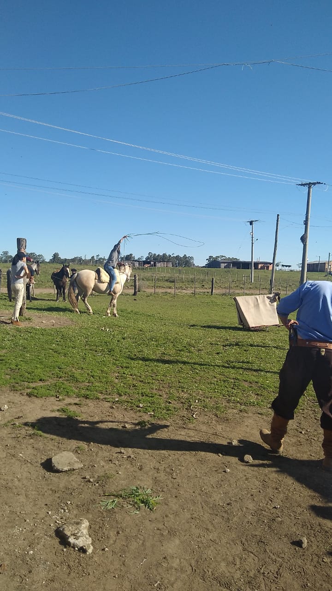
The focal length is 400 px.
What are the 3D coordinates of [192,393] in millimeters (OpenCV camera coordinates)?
(517, 1902, 7836)

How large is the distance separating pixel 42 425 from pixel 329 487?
12.8 feet

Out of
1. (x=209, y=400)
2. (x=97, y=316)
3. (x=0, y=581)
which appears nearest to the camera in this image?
(x=0, y=581)

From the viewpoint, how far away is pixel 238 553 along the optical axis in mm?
3465

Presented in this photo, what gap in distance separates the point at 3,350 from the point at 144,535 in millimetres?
7291

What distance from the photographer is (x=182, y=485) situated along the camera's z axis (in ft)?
14.6

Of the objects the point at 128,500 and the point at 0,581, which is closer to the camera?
the point at 0,581

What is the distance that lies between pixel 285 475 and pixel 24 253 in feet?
36.1

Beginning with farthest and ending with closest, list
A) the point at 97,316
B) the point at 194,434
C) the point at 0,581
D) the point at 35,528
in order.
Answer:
the point at 97,316 → the point at 194,434 → the point at 35,528 → the point at 0,581

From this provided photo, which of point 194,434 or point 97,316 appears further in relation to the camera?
point 97,316

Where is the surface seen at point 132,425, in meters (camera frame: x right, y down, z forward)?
(-0.52, 1.97, 6.11)

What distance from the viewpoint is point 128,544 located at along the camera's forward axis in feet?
11.5

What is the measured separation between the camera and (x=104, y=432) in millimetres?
5789

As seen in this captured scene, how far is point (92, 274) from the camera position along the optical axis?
63.8ft

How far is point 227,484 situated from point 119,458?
1.37 m

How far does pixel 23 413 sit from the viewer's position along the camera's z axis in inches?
247

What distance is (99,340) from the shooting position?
1188 centimetres

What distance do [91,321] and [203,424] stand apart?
9.82 meters

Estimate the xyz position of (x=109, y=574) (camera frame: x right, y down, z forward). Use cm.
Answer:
(-44, 221, 319)

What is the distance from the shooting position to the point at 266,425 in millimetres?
6410

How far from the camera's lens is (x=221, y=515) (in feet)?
13.0

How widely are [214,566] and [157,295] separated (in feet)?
103

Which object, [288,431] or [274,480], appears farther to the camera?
[288,431]
